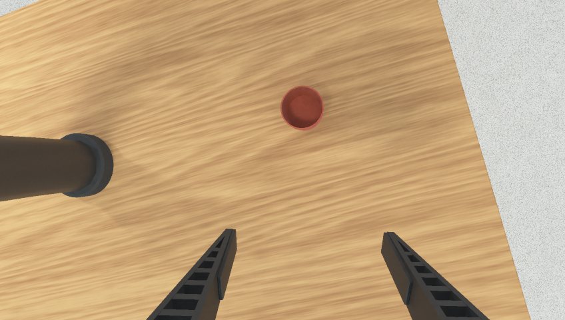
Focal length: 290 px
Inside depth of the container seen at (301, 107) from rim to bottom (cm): 3.3
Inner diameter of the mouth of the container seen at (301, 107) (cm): 4.7
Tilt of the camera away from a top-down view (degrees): 9
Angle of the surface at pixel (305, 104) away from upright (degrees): 90
